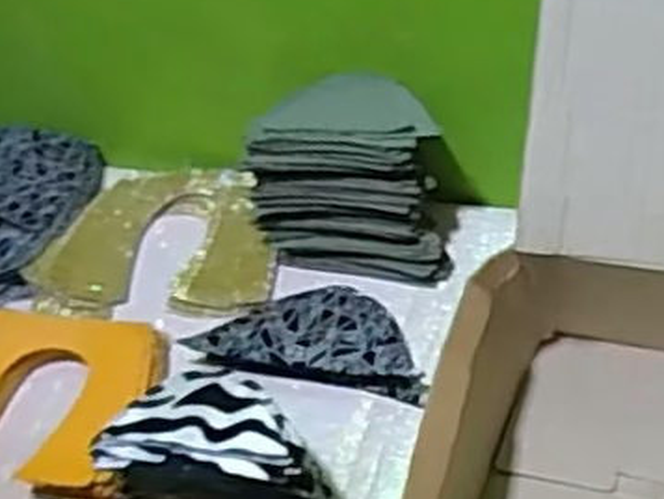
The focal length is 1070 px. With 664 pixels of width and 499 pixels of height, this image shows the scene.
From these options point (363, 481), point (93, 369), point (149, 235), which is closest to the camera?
point (363, 481)

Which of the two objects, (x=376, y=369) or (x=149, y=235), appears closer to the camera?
(x=376, y=369)

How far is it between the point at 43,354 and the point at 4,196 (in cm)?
14.0

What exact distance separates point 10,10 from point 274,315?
31.1 centimetres

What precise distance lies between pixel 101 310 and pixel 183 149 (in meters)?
0.150

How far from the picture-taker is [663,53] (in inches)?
23.14

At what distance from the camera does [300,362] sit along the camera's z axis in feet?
2.324

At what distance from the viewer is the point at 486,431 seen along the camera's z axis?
64.5 cm

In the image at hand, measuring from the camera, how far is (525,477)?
2.080 ft

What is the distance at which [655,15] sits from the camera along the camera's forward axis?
1.924 feet

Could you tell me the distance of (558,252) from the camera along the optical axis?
60.3 cm

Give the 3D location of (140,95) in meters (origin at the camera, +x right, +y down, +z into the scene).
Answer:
(-0.139, -0.117, 0.869)

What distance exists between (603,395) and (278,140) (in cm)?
27.8

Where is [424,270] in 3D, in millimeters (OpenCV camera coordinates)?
(67, 15, 752)

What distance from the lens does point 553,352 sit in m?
0.682

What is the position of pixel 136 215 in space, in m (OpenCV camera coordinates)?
(-0.139, -0.026, 0.856)

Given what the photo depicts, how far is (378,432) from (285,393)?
0.063 m

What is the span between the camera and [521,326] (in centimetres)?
68.6

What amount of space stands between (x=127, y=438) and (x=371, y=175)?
224mm

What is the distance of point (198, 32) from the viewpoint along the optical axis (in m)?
0.768

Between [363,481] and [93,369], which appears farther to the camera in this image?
[93,369]

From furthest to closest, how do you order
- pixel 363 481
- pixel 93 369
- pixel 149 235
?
pixel 149 235
pixel 93 369
pixel 363 481
